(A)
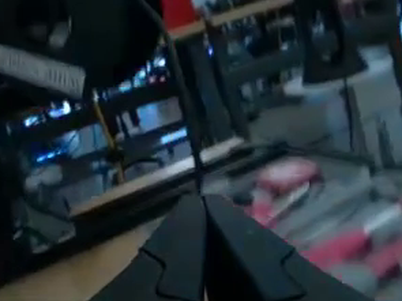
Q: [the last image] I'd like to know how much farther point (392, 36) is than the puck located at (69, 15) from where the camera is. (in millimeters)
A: 2492
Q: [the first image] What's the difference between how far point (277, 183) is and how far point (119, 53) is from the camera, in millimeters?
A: 296
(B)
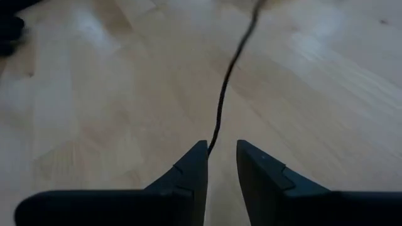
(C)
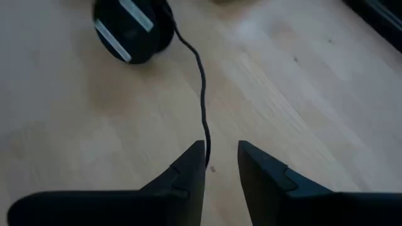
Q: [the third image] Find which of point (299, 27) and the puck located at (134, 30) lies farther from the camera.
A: point (299, 27)
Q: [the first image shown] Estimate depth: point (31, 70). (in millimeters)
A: 169
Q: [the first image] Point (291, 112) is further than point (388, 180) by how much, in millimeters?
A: 3174
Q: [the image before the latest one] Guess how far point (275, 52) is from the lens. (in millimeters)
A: 177
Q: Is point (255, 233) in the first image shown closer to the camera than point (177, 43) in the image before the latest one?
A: Yes
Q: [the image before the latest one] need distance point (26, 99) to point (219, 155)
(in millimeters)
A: 219
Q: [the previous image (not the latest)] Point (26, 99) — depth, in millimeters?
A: 216
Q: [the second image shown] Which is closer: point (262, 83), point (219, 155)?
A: point (219, 155)
